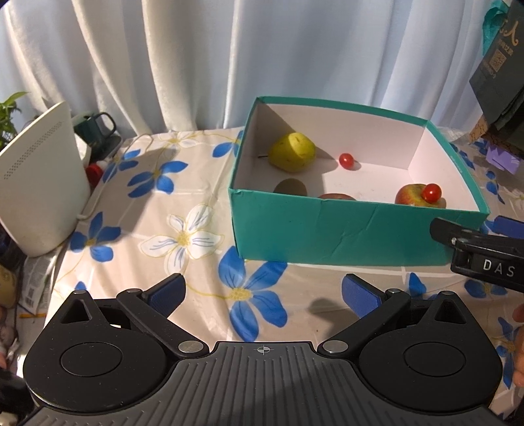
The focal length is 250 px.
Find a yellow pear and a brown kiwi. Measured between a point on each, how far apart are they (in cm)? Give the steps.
Yellow pear: at (292, 152), depth: about 33.6 cm
Brown kiwi: at (290, 187), depth: about 31.0 cm
Difference in the image plane: about 5.3 cm
Depth difference = 33.6 - 31.0 = 2.6 cm
Total distance = sqrt(difference in the image plane^2 + depth difference^2) = sqrt(5.3^2 + 2.6^2) = 5.9 cm
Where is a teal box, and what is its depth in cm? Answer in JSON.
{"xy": [327, 229], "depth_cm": 21.9}
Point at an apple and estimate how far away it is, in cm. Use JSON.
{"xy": [409, 196], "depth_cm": 27.3}
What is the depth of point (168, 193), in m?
0.35
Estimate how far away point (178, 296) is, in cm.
12.0
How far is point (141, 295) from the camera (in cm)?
9.4
